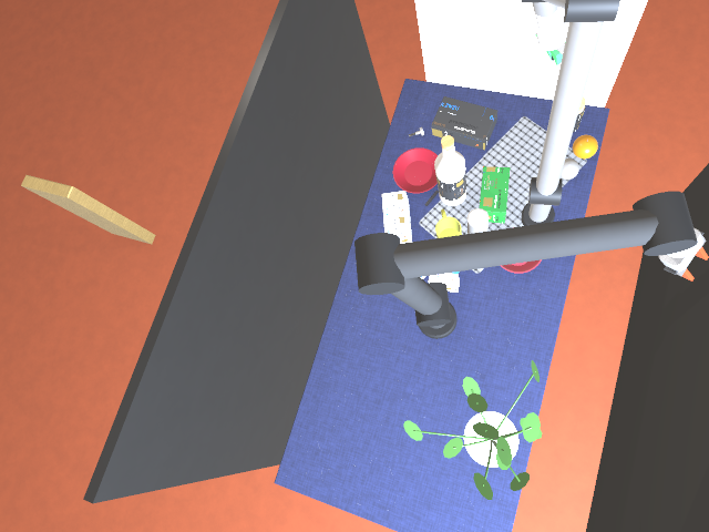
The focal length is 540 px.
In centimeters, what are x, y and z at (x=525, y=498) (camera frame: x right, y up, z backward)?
(64.2, -87.1, -203.0)

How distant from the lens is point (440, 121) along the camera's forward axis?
1530mm

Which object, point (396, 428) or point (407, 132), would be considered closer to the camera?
point (396, 428)

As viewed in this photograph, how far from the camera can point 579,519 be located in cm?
197.5

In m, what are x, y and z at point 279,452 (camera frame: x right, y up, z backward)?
(-0.237, -0.592, -1.716)

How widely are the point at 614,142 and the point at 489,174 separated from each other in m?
1.215

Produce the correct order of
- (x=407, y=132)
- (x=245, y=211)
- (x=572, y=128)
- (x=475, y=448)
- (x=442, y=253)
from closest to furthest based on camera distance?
(x=442, y=253)
(x=572, y=128)
(x=245, y=211)
(x=475, y=448)
(x=407, y=132)

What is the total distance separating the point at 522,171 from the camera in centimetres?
150.0

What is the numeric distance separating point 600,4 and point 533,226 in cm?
33.9

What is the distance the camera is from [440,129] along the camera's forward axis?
5.029 feet

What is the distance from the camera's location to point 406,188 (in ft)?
5.048

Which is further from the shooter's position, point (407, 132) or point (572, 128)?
point (407, 132)

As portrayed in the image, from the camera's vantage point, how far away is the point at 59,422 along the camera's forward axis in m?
2.524

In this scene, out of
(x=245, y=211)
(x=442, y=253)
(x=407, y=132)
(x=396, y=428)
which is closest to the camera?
(x=442, y=253)

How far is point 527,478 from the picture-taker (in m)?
1.102

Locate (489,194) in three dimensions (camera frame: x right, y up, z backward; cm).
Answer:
(35.3, 18.7, -141.8)

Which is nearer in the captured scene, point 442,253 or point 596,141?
point 442,253

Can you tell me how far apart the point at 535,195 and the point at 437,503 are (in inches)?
30.56

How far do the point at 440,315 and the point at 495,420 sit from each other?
0.276 m

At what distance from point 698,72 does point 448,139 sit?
5.786 ft

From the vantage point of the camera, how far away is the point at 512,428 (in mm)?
1225

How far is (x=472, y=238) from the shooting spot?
902 millimetres

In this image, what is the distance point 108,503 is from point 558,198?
2.252 meters
